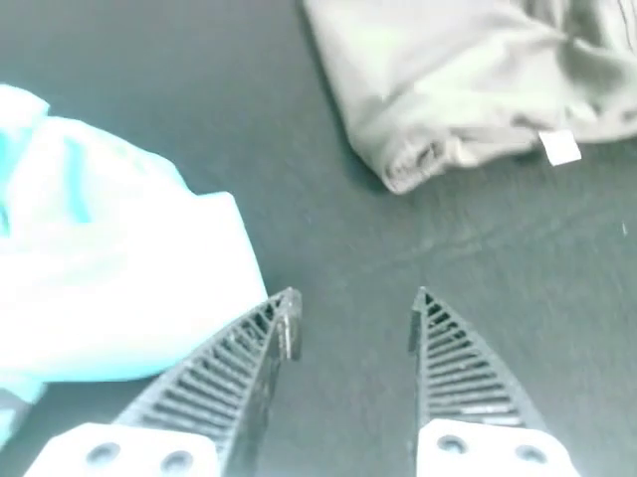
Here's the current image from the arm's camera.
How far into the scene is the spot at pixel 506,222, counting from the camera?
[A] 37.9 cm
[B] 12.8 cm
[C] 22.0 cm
C
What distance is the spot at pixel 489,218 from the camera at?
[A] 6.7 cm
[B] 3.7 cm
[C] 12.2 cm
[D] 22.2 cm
D
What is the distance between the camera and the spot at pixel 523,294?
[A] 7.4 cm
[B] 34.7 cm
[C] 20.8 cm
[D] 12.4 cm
C
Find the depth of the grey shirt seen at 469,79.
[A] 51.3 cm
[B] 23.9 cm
B
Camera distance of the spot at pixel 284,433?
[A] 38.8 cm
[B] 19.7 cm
B
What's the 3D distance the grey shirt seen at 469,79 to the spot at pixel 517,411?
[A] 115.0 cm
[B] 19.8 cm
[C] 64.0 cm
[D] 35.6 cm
B
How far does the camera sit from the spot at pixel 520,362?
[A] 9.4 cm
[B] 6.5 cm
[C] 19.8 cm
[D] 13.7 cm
C
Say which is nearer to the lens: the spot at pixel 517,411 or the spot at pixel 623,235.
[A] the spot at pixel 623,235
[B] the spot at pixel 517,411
B
